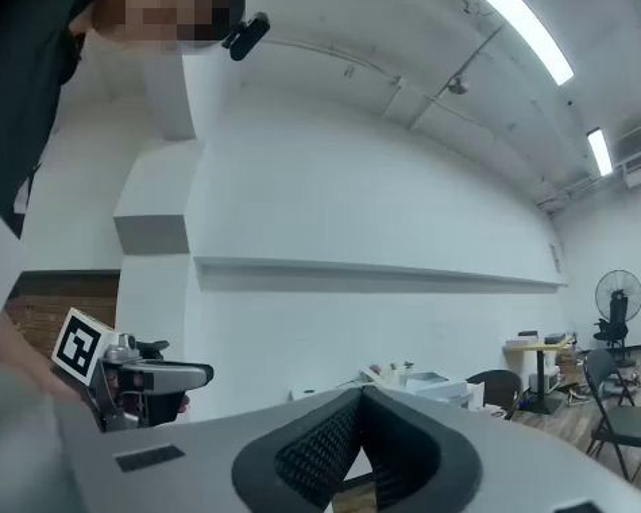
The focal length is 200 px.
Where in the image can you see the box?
(421, 382)

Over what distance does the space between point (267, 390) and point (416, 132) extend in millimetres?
2683

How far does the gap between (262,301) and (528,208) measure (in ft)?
13.64

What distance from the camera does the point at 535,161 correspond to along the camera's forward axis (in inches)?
79.54

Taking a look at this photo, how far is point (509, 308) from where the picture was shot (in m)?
1.69

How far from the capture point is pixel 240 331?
1.10m

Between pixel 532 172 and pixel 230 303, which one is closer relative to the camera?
pixel 230 303

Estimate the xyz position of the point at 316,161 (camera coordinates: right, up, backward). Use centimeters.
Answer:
(-4.4, 68.1, -144.5)

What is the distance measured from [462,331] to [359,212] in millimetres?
1344

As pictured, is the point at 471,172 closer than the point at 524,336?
No

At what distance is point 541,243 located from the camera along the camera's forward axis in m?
2.19

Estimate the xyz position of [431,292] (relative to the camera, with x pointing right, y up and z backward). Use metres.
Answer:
(0.893, -0.276, -1.480)

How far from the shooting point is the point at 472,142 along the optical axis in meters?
1.94

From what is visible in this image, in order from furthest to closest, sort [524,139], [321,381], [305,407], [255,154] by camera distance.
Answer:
1. [524,139]
2. [255,154]
3. [321,381]
4. [305,407]

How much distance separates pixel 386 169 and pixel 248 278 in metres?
1.34

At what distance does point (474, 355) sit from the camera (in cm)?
136.8

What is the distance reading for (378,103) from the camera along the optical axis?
1.74 m

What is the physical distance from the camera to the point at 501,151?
1.94m
